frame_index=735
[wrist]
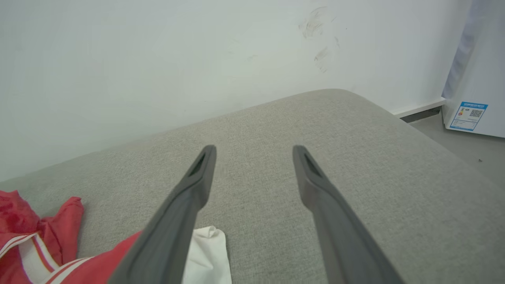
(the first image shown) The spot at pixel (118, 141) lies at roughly 24 inches from the camera.
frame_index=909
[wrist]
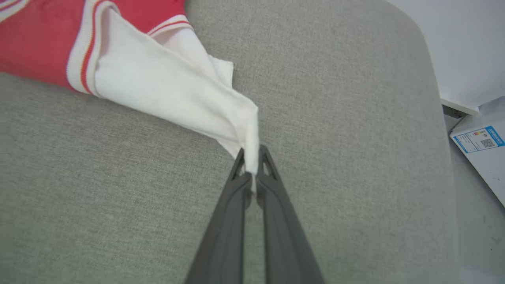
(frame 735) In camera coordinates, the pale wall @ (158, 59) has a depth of 20 inches.
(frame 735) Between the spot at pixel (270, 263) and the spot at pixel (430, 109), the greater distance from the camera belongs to the spot at pixel (430, 109).
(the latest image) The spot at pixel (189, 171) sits 6 inches from the camera.
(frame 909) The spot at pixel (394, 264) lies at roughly 6 inches from the camera.
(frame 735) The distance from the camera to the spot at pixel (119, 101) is 21 inches.
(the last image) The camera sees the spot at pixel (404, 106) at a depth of 8 inches.
